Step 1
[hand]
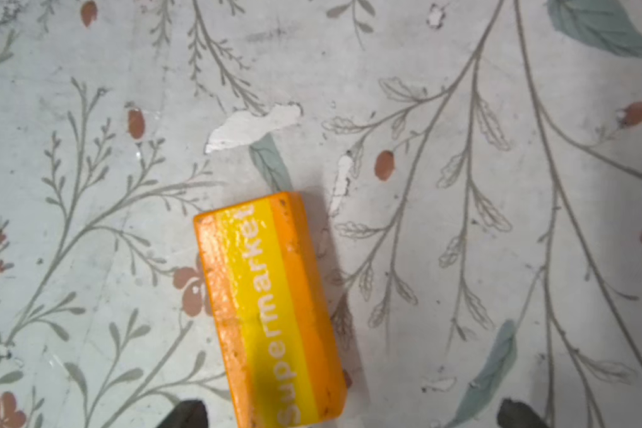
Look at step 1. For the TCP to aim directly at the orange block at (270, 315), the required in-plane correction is 0.021 metres left and 0.007 metres up.
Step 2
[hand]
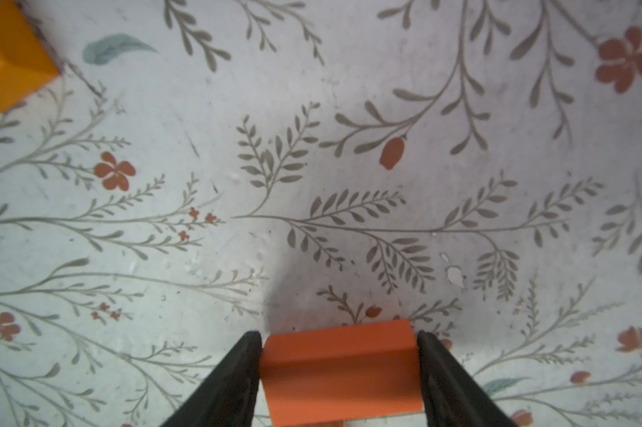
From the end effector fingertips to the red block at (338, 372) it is 0.008 metres.
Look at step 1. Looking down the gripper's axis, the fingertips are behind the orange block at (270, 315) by 0.025 metres.
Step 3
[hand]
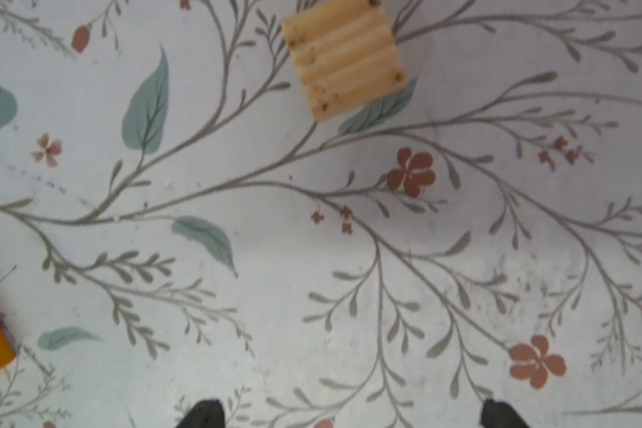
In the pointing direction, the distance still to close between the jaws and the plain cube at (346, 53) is 0.065 metres.
